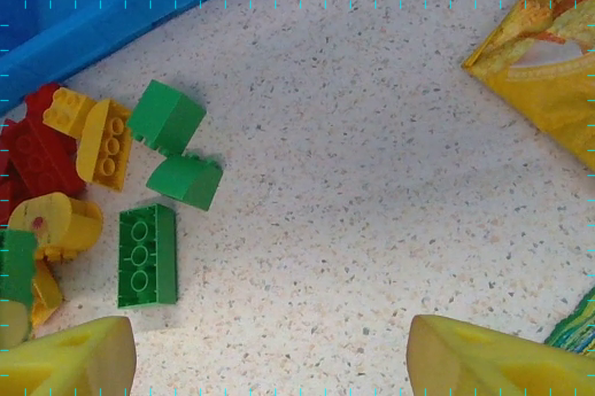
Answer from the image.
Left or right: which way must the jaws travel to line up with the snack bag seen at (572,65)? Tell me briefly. The snack bag seen at (572,65)? right.
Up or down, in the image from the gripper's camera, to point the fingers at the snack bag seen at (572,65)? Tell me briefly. Up in the wrist-cam view.
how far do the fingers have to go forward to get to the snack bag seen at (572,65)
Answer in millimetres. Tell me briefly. 147 mm forward.
